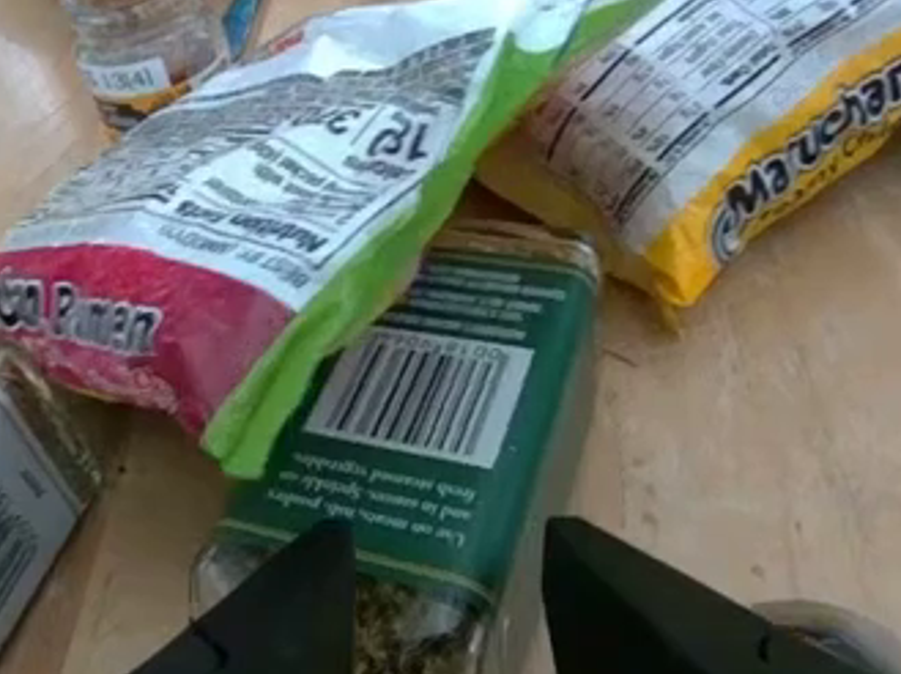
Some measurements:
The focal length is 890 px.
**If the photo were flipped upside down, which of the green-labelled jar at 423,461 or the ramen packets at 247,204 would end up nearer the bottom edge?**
the ramen packets

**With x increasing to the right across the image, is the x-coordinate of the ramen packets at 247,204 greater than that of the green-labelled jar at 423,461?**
no

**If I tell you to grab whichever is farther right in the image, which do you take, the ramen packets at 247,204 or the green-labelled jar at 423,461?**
the green-labelled jar

